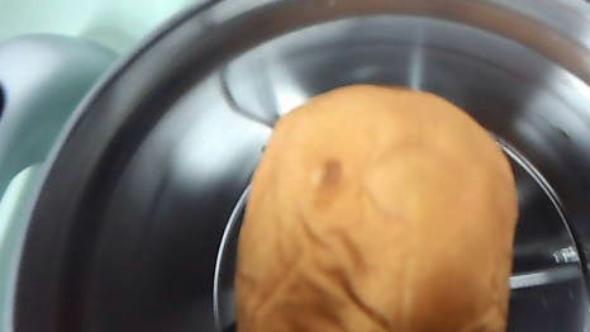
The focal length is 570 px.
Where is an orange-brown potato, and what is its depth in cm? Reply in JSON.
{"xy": [372, 306], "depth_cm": 7.8}
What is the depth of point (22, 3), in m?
0.183
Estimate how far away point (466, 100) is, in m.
0.130
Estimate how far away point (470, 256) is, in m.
0.082
